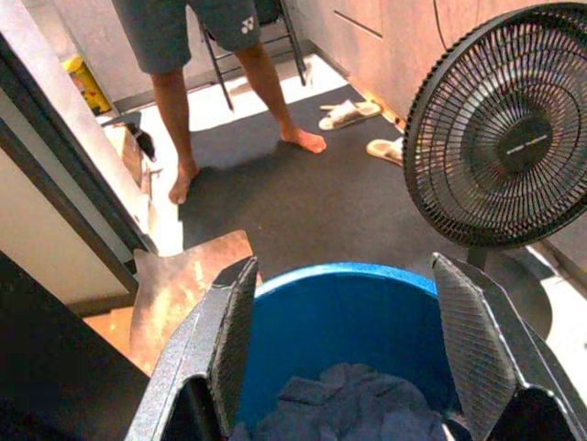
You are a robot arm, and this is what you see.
Distance of the point at <432, 134> from the lens? Measure in metres. Number only.
=> 0.536
Distance of the point at <176, 379> from the lens? Measure in metres. Number only.
=> 0.068
Distance of the dark clothes seen at <353, 404> from the lens? Measure in metres. Number only.
=> 0.404
Distance of the point at <388, 401> from the lens? Measure in metres. Number only.
=> 0.398
